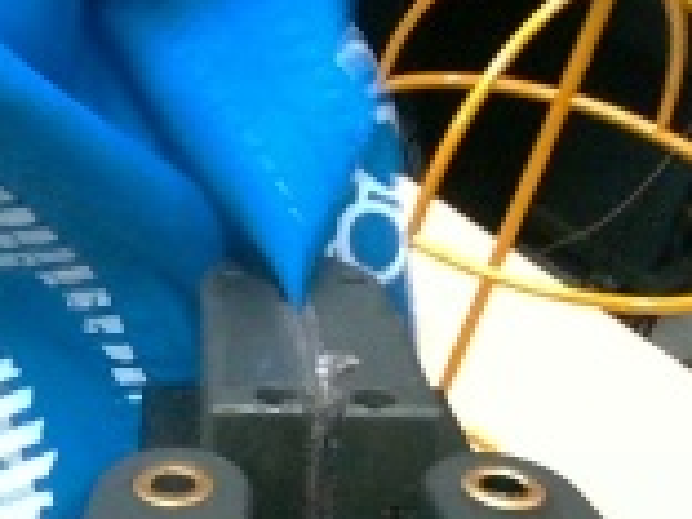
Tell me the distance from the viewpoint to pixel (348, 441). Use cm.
Around 8.2 centimeters.
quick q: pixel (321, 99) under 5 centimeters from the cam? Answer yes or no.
no
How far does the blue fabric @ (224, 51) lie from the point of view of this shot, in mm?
Its depth is about 95 millimeters.
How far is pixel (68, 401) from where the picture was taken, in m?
About 0.118 meters from the camera.
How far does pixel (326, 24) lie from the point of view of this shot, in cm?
9.8 centimeters or so.
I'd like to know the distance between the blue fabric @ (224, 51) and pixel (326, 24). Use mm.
About 11 millimeters.
